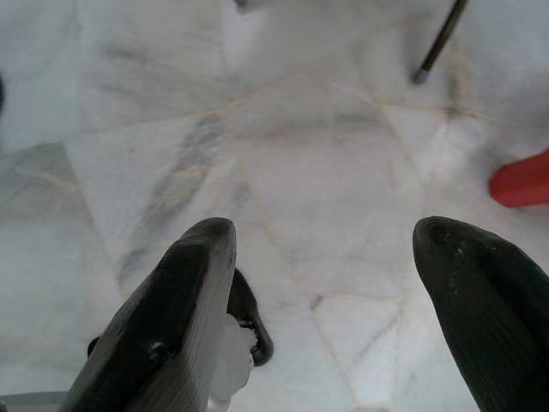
Query: Depth reading at point 202,267? Tell me briefly.
Result: Roughly 6.9 centimeters.
Query: farther from camera: point 488,313 or point 332,106? Answer in a sentence.
Result: Point 332,106 is the farther one.
Query: Depth to point 184,256, please. Tell me briefly.
Result: 7.1 centimeters from the camera.
Query: What's the range from the camera to point 453,108? Tell me briefly.
Result: Depth: 73.0 centimeters.
Query: Let me know whether point 322,397 is farther from the camera than 100 centimeters. Yes or no?
Result: No.
Query: What is the depth value of point 336,376? Tell me briefly.
Result: Estimated at 65.4 centimeters.
